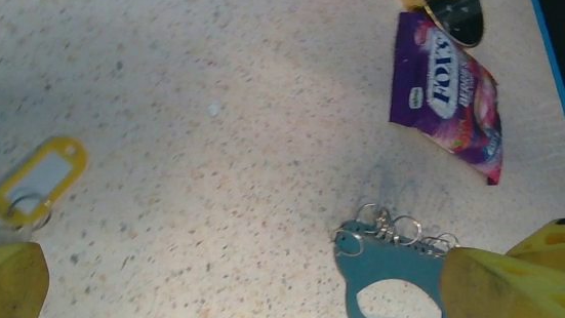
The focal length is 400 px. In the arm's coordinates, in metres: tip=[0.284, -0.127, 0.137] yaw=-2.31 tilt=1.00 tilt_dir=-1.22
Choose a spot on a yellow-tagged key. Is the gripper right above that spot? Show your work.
Yellow-tagged key: at (40, 180)
Where the gripper would land: (90, 268)
Offset right in the image: about -0.029 m
Offset up in the image: about 0.040 m
Image right, in the arm's axes = (cos(yaw), sin(yaw)) = (cos(-2.31), sin(-2.31)) = (-0.674, -0.739)
Image up, in the arm's axes = (-sin(yaw), cos(yaw)) = (0.739, -0.674)
Move = offset right * image right + offset up * image up = -0.029 * (-0.674, -0.739) + 0.040 * (0.739, -0.674) = (0.049, -0.006) m
Target = tip + move = (0.284, -0.127) + (0.049, -0.006) = (0.333, -0.133) m
Distance to move = sqrt(0.049^2 + (-0.006)^2) = 0.049 m
Lined up (within 0.02 m)? 0.049 >= 0.02, so no
